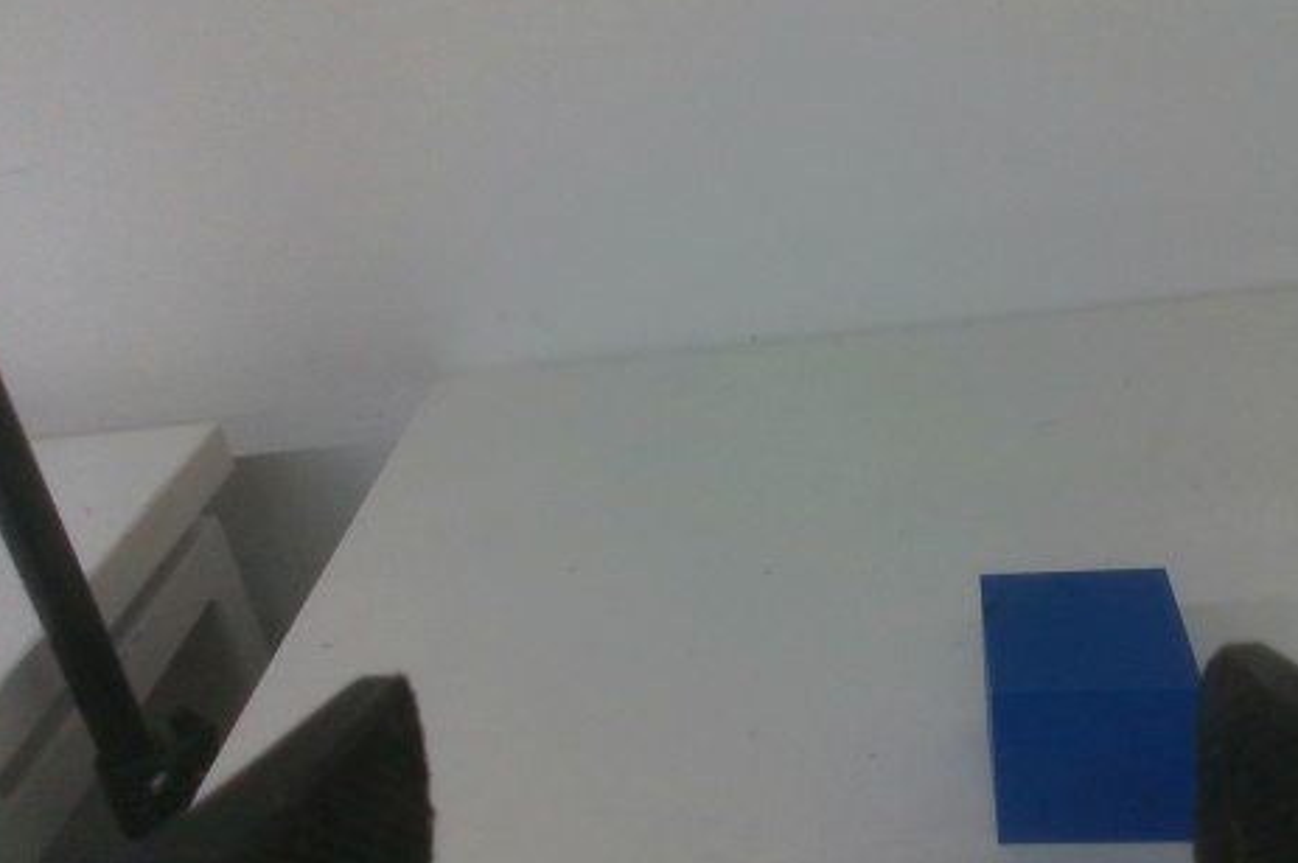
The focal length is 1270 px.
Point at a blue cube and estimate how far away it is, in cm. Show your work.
Location: (1091, 704)
Opposite edges: (1089, 573), (1093, 842)
Apparent span = √((1093 − 1089)² + (842 − 573)²) = 269 px
True span ≈ 6.9 cm
Distance from the camera = focal length × true span ÷ apparent span = 1270 × 6.9 ÷ 269 = 32.6 cm
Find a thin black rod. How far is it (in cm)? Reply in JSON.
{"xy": [12, 486], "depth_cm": 42.2}
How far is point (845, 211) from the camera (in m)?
0.62
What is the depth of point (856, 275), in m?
0.64
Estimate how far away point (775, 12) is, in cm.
57.7
